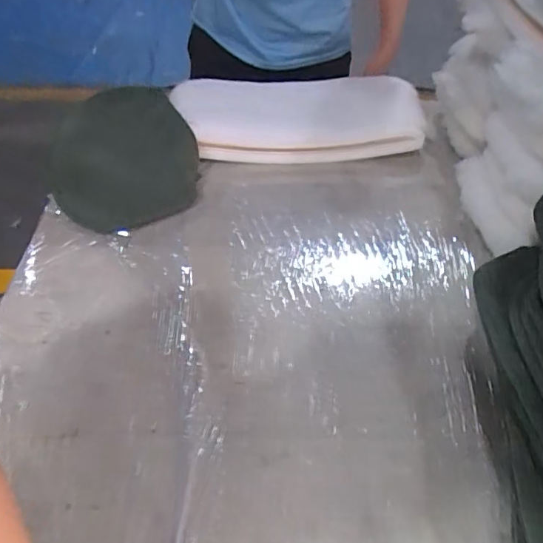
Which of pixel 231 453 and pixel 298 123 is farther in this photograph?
pixel 298 123

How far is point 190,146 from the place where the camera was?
0.852 m

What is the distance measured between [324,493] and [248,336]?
21.5 centimetres

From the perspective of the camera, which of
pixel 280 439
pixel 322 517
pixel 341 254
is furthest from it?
pixel 341 254

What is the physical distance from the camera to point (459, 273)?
0.719 m

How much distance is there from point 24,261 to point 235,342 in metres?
0.359

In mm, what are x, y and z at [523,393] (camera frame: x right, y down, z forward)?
(263, 127, 504)

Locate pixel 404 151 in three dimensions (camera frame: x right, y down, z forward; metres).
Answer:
(0.239, -0.216, 0.866)

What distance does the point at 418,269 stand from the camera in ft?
2.367

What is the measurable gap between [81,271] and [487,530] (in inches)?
23.99

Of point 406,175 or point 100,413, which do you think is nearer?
point 100,413

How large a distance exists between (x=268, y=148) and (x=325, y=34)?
334mm

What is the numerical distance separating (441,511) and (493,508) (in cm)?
5.3

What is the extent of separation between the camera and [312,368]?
2.006ft

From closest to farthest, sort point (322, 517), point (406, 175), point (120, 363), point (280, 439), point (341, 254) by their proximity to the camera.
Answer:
point (322, 517) < point (280, 439) < point (120, 363) < point (341, 254) < point (406, 175)

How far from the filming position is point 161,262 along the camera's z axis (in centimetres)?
70.9

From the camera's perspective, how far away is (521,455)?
1.578 ft

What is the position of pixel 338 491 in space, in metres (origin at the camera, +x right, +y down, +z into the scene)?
(0.070, 0.230, 0.513)

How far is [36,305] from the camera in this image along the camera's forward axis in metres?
0.672

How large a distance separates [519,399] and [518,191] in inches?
11.22

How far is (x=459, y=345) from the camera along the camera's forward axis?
615 millimetres

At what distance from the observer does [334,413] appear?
57.6 centimetres

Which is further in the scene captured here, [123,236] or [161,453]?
[123,236]
